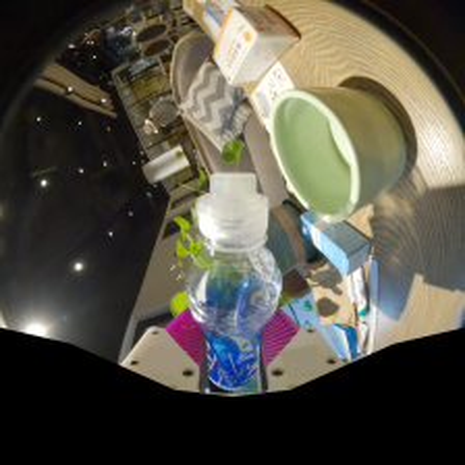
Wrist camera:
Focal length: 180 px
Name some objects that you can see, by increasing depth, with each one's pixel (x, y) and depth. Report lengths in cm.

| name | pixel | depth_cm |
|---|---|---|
| light green bowl | [337, 150] | 15.0 |
| blue box | [343, 245] | 18.6 |
| white card | [275, 81] | 18.8 |
| blue box | [345, 337] | 26.4 |
| gray zigzag pillow | [210, 104] | 82.9 |

